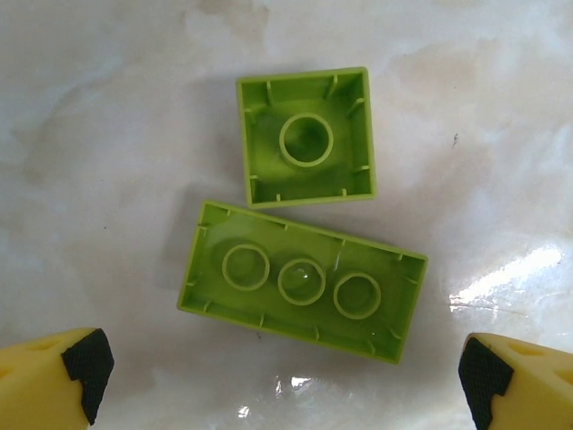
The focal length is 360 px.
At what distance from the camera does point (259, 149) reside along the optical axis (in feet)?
0.34

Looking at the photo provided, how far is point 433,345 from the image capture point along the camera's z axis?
0.370ft

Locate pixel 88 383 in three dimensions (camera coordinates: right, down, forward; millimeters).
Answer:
(-48, 41, 85)

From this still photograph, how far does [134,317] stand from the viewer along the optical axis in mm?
112

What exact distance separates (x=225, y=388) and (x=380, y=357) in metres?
0.05

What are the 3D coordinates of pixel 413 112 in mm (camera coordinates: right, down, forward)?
(39, -31, 109)

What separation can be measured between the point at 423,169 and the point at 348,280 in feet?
0.14

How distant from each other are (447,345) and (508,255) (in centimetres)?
3.4

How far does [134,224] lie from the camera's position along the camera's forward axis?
0.11 m

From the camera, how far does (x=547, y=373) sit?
70mm

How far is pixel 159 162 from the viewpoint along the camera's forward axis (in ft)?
0.36

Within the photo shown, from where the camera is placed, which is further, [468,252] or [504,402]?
[468,252]

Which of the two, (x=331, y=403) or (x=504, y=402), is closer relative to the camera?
(x=504, y=402)

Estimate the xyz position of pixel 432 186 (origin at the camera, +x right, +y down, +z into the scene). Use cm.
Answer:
(4.5, -0.9, 11.0)

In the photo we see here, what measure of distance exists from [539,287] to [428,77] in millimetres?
74

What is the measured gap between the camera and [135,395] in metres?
0.11

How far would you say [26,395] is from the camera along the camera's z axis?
0.213 feet

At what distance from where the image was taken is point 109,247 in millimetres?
111

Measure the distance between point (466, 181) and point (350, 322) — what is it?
56mm

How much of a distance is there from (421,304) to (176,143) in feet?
0.30

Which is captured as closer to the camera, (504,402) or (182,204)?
(504,402)
